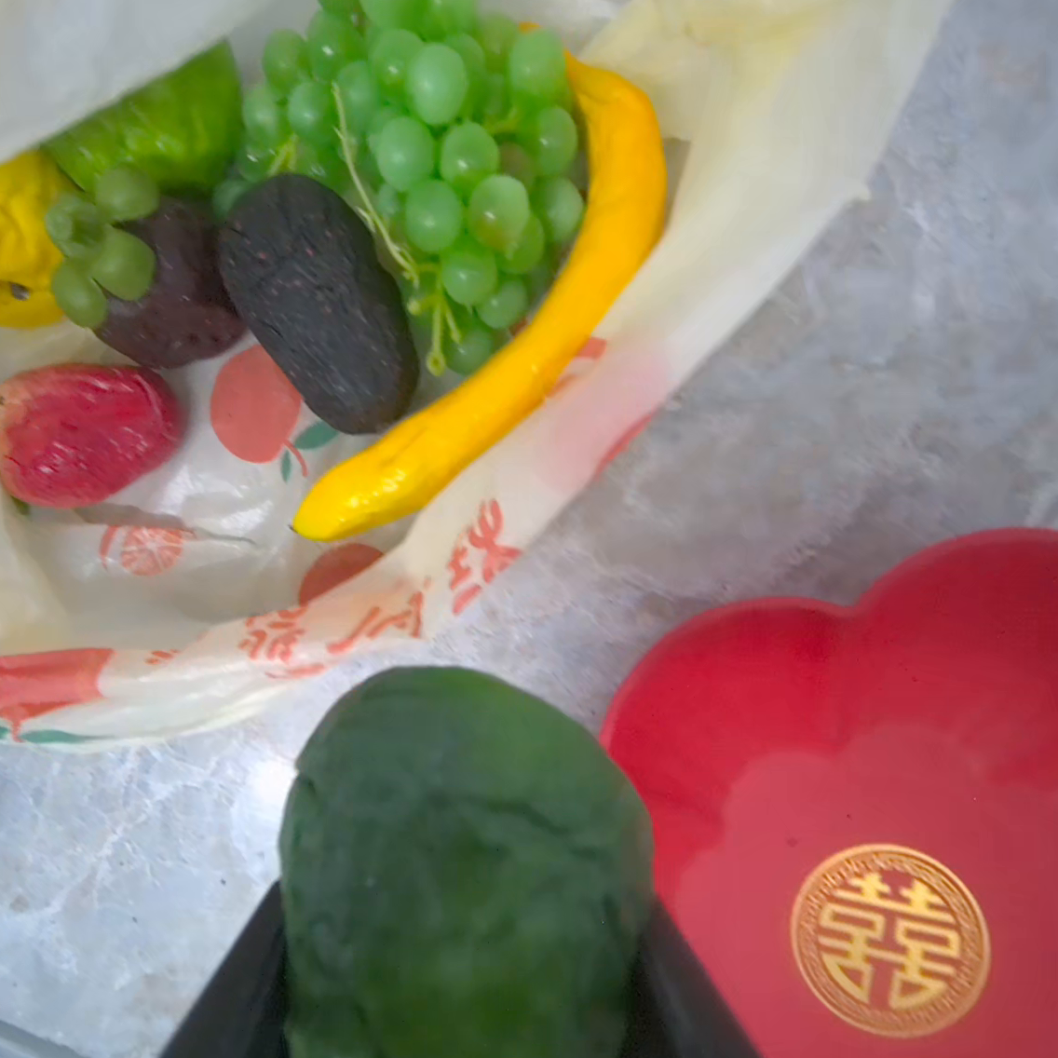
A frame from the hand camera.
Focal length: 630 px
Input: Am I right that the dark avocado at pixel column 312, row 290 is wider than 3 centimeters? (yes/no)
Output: yes
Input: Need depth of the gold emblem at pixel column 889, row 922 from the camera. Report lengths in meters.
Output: 0.214 meters
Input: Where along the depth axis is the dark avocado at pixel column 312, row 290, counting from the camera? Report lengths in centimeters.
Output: 20.2 centimeters
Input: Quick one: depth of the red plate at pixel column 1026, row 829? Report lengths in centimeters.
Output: 20.6 centimeters
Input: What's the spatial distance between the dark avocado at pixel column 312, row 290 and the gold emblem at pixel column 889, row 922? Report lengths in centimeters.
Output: 27.8 centimeters
